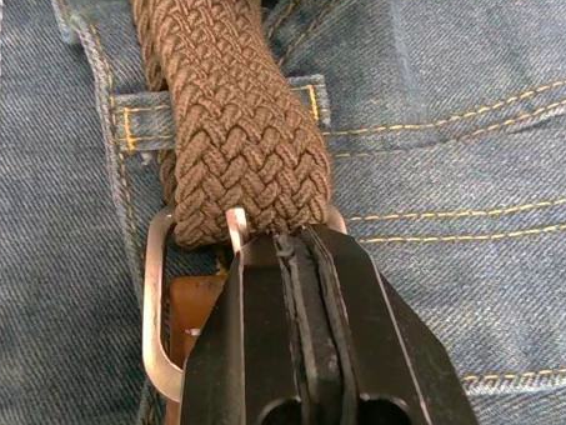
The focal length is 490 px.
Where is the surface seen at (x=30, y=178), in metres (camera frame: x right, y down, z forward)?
(-0.066, -0.009, 0.125)

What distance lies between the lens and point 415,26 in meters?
0.147

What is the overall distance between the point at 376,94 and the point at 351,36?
0.017 m

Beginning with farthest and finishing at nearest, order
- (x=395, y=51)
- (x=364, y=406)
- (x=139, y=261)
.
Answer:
(x=395, y=51) → (x=139, y=261) → (x=364, y=406)

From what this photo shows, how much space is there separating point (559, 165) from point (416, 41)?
52mm

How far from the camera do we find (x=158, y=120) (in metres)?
0.115

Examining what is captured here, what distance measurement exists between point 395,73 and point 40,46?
0.104m

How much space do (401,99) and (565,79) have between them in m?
0.050

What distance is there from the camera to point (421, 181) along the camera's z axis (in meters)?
0.125

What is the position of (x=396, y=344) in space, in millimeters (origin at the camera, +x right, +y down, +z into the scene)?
(14, 17, 63)

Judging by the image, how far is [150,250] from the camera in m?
0.098

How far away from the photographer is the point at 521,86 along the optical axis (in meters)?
0.142

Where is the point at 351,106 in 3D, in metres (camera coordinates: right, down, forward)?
(0.018, -0.028, 0.132)

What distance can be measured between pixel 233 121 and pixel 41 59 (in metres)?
0.081

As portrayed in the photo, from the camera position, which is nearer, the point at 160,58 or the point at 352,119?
the point at 160,58

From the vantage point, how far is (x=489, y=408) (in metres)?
0.103

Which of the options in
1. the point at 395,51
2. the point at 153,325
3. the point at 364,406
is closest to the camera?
the point at 364,406

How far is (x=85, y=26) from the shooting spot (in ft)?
0.438

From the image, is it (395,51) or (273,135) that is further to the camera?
(395,51)

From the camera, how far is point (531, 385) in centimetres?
10.4

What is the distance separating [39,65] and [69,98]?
0.056 feet

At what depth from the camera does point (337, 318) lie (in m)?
0.066
